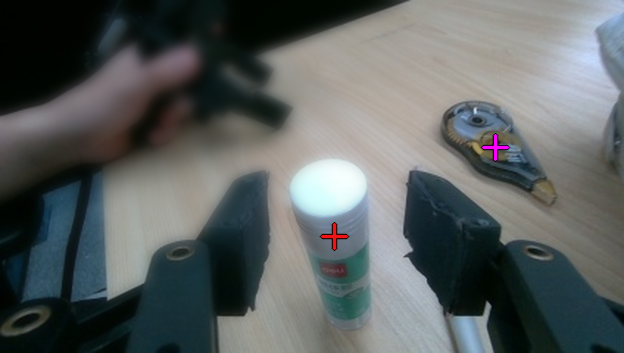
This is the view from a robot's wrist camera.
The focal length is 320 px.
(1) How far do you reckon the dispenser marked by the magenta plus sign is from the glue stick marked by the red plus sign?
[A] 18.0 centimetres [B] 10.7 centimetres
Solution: [A] 18.0 centimetres
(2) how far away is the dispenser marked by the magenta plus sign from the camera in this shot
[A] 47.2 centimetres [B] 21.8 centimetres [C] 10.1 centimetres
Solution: [B] 21.8 centimetres
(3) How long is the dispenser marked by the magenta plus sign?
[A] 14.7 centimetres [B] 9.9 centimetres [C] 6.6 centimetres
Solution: [B] 9.9 centimetres
